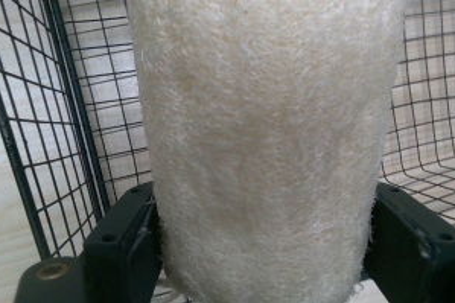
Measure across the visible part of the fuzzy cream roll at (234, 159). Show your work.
Physical span: about 4.6 cm
Endpoints: (151, 159), (381, 159)
Span in the image = 381 - 151 = 230 px
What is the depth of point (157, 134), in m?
0.06
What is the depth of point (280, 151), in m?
0.06
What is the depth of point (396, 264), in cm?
7.7
